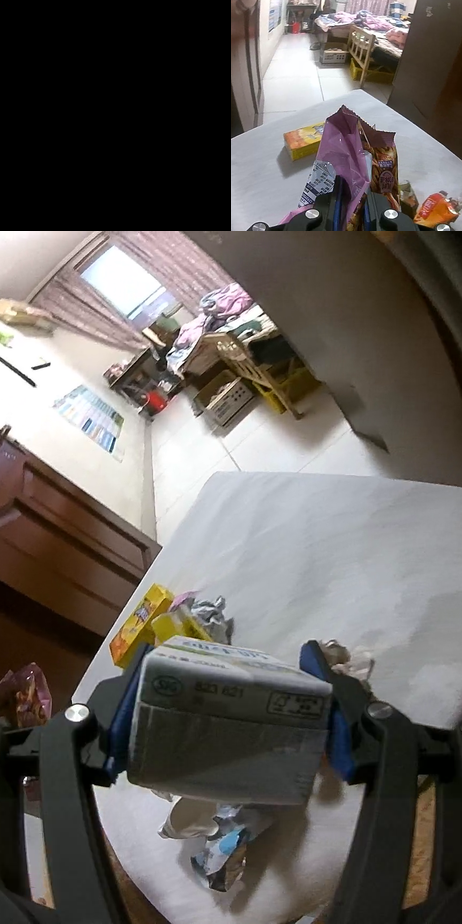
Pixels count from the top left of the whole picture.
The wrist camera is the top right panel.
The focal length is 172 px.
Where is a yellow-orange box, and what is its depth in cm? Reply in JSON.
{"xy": [304, 144], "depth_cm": 33.7}
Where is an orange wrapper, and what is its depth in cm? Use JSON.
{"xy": [435, 208], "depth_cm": 22.4}
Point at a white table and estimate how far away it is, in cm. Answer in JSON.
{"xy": [248, 169], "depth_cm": 30.1}
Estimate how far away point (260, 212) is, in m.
0.247
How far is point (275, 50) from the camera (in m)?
2.114
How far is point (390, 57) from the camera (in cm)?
132.6
